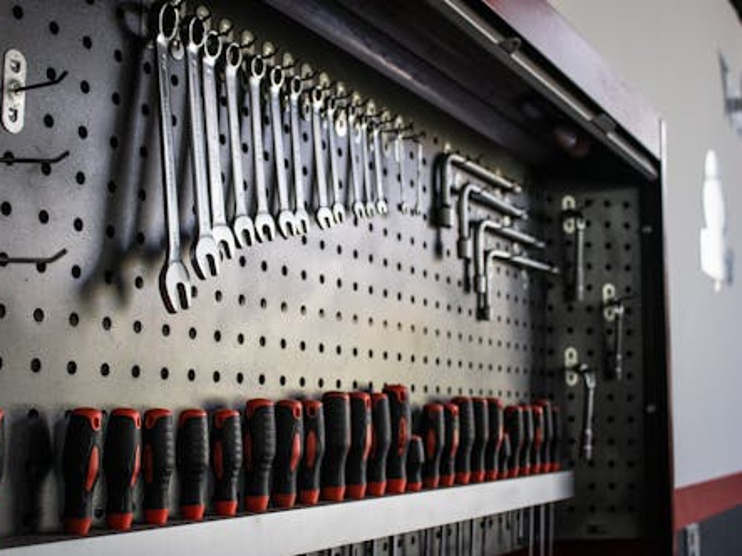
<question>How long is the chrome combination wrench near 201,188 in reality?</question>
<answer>approx. 10.1 in</answer>
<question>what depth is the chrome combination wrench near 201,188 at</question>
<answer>approx. 59.8 in</answer>
